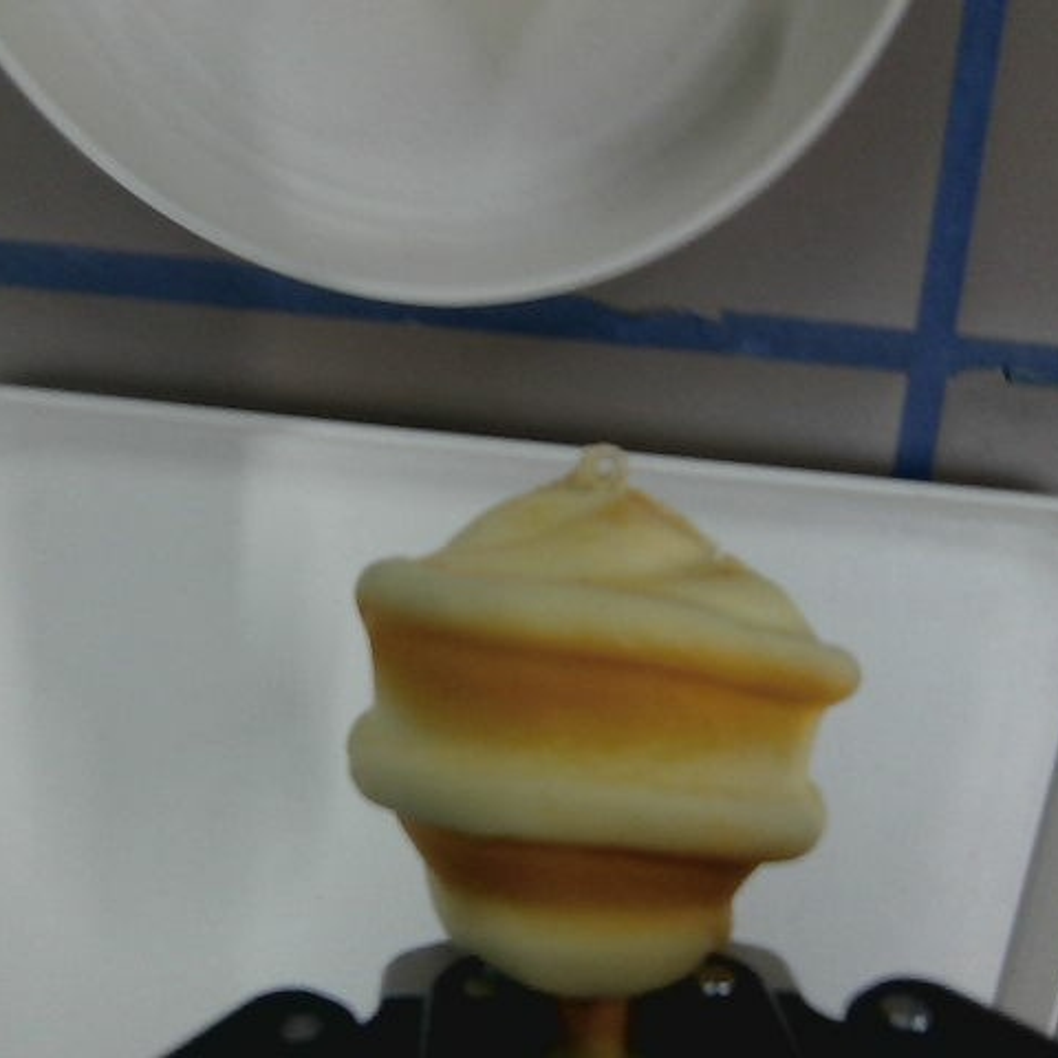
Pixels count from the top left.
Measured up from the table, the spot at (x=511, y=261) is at 2.1 cm.
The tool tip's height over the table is 9.3 cm.
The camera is 23.3 cm above the table.
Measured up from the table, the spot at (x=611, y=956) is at 14.2 cm.
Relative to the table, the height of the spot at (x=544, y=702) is 13.7 cm.
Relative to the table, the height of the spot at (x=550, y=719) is 13.7 cm.
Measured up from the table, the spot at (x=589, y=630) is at 13.6 cm.
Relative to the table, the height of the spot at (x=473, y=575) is 12.9 cm.
